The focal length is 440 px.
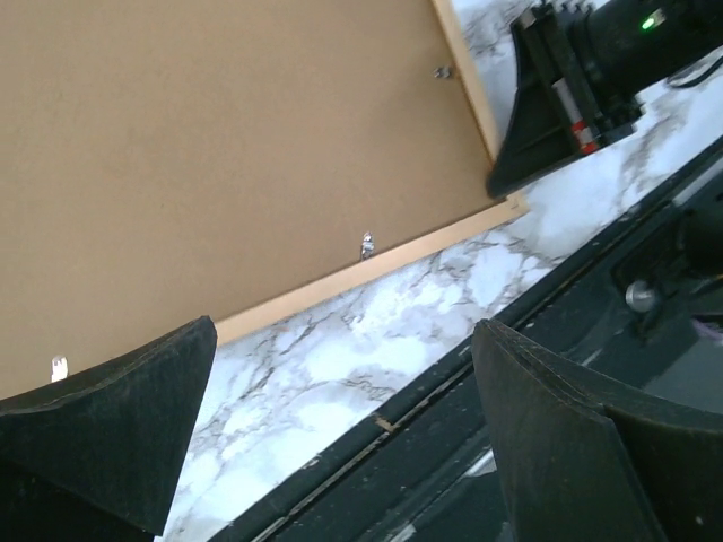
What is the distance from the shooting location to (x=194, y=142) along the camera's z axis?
0.301m

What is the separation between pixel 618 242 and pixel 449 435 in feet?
0.784

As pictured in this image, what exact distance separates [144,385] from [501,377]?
3.49 inches

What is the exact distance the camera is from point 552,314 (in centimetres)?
38.3

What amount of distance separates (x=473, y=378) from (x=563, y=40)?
24.7cm

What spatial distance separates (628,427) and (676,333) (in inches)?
17.42

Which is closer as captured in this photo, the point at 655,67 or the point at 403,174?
the point at 655,67

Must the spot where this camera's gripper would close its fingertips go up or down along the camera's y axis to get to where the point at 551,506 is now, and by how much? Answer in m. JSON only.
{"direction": "down", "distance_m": 0.028}

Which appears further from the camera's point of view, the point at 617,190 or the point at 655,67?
the point at 617,190

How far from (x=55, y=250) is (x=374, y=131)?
23.2 centimetres

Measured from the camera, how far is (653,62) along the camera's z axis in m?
0.246

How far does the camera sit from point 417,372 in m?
0.344

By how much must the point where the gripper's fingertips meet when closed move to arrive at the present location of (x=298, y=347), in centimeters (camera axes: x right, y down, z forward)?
(-4.1, 3.2, 16.9)

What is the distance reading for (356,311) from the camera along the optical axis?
13.03 inches

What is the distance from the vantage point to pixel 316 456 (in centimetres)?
32.1

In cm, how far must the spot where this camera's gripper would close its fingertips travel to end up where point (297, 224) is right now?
18.5

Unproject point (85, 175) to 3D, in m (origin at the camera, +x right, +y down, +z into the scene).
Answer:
(-0.179, -0.065, 0.281)

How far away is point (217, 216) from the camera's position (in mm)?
304

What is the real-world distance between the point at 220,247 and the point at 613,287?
13.54 inches

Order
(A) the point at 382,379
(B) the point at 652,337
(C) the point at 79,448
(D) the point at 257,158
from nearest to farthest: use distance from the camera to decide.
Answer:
(C) the point at 79,448 < (D) the point at 257,158 < (A) the point at 382,379 < (B) the point at 652,337

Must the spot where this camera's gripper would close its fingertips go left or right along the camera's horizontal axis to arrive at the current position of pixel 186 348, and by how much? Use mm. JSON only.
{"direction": "left", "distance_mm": 43}

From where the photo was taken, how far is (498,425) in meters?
0.121

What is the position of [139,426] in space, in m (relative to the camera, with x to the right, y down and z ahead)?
(-0.050, 0.033, 0.097)

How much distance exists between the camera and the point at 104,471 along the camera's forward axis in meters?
0.084

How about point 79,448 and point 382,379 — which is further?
point 382,379

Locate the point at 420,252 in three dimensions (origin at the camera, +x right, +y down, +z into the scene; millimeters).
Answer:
(42, -18, 335)

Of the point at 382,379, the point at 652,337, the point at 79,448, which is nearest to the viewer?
the point at 79,448
